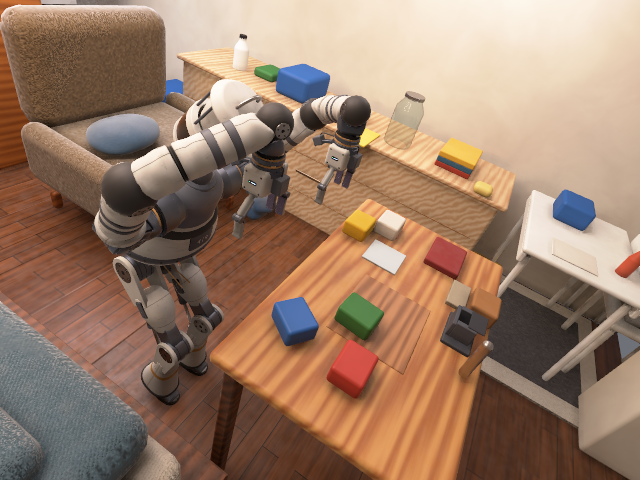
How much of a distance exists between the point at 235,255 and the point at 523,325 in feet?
6.290

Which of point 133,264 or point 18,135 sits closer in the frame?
point 133,264

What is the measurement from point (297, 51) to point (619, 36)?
1.991m

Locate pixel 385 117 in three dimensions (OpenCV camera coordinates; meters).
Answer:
(0.457, -0.855, 2.629)

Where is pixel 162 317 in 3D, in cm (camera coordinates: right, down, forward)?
(-52.5, 25.8, 125.6)

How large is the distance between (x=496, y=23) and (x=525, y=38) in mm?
187

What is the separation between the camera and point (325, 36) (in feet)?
8.901

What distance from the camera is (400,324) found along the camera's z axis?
3.670 ft

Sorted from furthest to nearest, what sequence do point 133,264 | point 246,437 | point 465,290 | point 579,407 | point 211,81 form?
point 211,81
point 579,407
point 246,437
point 465,290
point 133,264

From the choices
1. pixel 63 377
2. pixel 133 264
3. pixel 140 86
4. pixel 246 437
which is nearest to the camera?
pixel 63 377

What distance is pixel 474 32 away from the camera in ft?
7.455

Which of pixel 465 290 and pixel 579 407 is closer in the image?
pixel 465 290

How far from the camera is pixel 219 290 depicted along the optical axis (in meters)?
2.104

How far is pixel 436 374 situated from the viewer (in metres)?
1.017

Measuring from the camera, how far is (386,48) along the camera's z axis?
2.553 meters

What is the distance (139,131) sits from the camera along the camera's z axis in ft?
6.256

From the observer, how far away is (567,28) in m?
2.060

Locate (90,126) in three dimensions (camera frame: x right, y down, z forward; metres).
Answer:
(-1.154, -0.571, 1.895)

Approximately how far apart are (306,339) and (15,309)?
116.7 centimetres

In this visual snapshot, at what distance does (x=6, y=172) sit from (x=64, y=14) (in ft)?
3.961

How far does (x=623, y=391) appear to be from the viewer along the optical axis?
179.7 centimetres

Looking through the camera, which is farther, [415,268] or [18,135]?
[18,135]

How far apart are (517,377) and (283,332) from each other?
176.2 centimetres
